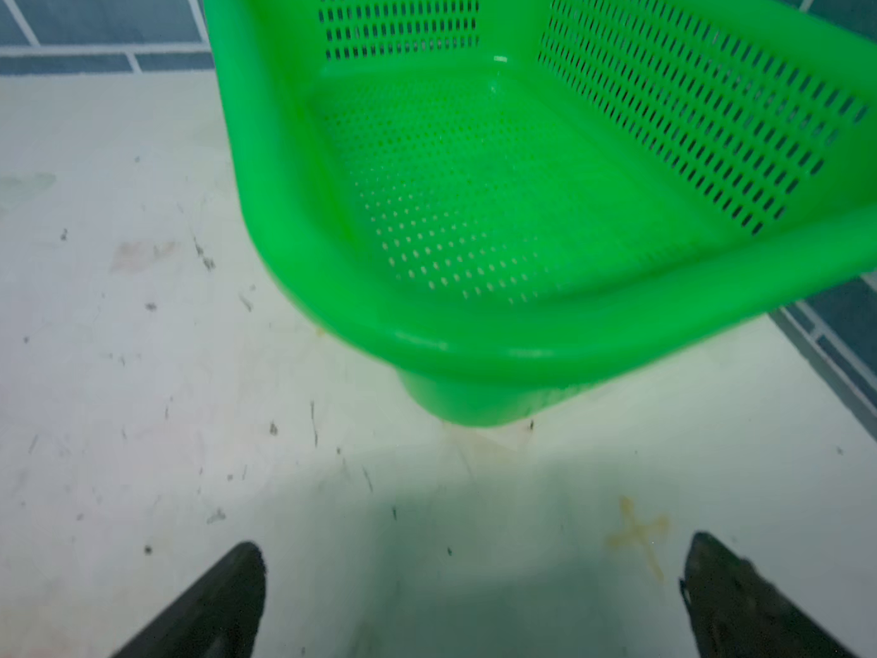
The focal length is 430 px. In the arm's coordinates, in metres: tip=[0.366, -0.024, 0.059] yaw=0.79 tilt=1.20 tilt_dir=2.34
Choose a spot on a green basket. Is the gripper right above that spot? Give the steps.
Green basket: pixel (564, 153)
Spot straight below the gripper: (450, 603)
Gap right in the image: about 0.080 m
Gap up in the image: about 0.256 m
Image right, in the arm's axes = (cos(yaw), sin(yaw)) = (cos(0.79), sin(0.79)) = (0.704, 0.710)
Image up, in the arm's axes = (-sin(yaw), cos(yaw)) = (-0.710, 0.704)
Move = gap right * image right + gap up * image up = 0.080 * (0.704, 0.710) + 0.256 * (-0.710, 0.704) = (-0.125, 0.237) m
Target = tip + move = (0.366, -0.024) + (-0.125, 0.237) = (0.241, 0.213) m
Length of the move = sqrt((-0.125)^2 + 0.237^2) = 0.268 m
Lined up (within 0.02 m)? 0.268 >= 0.02, so no
